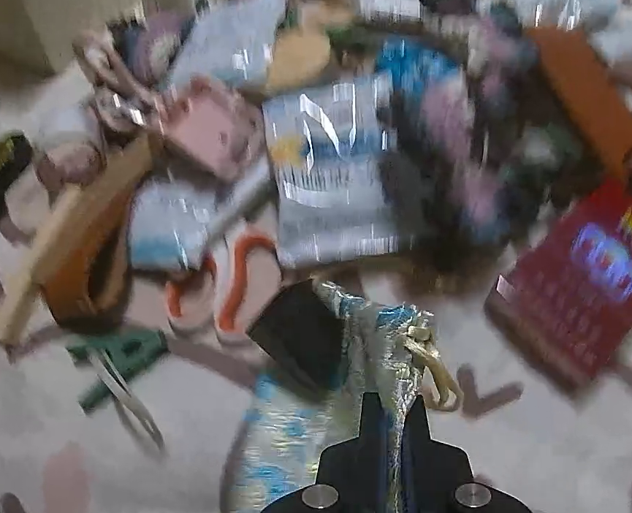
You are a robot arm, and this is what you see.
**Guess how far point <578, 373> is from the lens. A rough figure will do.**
15 centimetres.

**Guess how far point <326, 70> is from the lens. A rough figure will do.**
23 centimetres.

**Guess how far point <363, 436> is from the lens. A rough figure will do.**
10 centimetres.

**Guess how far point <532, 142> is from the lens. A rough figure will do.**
19 centimetres.

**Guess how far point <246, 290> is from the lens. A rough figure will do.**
20 centimetres.

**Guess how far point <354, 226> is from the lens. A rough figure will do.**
19 centimetres.

